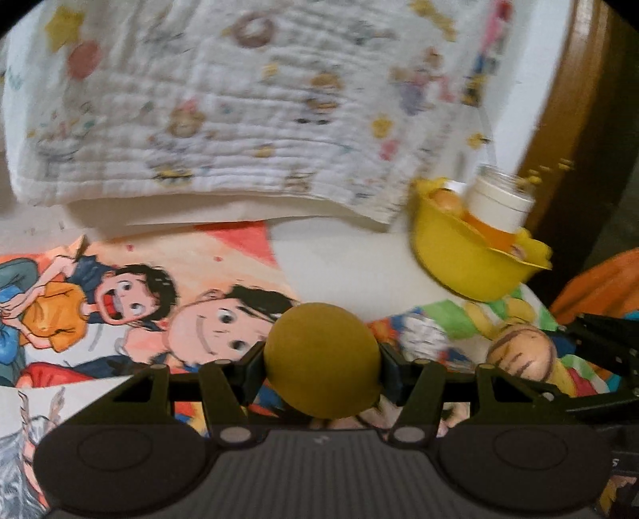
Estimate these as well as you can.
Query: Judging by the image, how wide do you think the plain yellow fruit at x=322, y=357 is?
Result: About 5.3 cm across.
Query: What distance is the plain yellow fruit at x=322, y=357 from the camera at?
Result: Roughly 12.2 cm.
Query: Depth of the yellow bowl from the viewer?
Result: It's about 32.1 cm away.
